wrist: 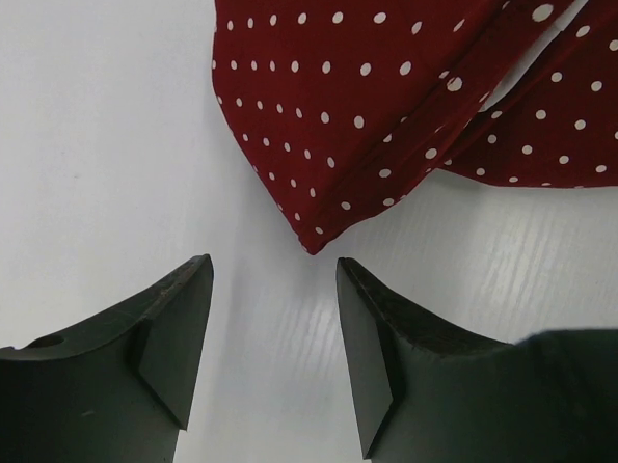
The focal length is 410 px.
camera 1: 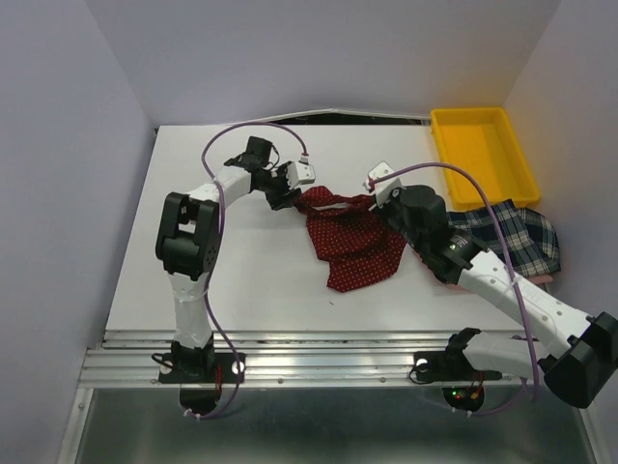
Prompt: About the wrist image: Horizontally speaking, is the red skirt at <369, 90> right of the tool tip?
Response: Yes.

